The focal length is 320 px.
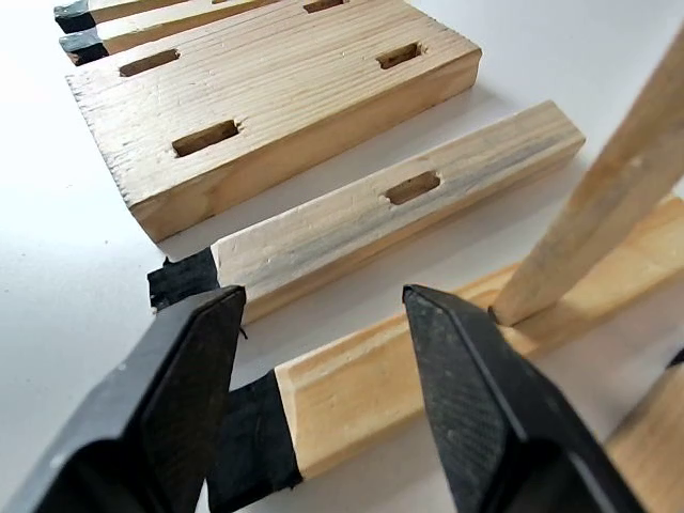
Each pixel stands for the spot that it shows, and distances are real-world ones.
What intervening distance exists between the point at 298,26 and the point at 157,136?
12.7 centimetres

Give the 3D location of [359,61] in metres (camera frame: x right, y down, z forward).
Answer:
(0.016, -0.131, 0.200)

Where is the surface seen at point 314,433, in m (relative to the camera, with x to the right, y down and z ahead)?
(-0.006, 0.052, 0.108)

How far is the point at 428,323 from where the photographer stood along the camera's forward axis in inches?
3.25

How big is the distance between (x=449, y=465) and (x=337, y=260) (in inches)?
3.45

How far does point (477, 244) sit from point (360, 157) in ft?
0.27

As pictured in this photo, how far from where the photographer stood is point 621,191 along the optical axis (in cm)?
7.8

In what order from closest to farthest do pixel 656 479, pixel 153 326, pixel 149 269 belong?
pixel 153 326 → pixel 656 479 → pixel 149 269

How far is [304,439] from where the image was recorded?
0.351 feet

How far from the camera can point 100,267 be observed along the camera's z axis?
15.8 cm

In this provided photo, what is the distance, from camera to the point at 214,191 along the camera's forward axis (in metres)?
0.16

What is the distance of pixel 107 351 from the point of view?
13.9cm

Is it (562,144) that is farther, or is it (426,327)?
(562,144)

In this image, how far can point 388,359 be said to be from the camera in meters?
0.12

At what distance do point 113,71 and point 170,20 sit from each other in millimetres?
63

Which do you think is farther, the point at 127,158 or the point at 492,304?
the point at 127,158

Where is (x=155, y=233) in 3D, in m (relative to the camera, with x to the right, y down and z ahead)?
(-0.087, -0.020, 0.159)

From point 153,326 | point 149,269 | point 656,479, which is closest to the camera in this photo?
point 153,326

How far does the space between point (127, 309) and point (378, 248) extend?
11.8 cm

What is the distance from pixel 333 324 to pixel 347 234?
0.132 ft

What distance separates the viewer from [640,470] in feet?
0.34

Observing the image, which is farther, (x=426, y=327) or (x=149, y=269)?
(x=149, y=269)

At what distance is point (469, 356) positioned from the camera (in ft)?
0.20
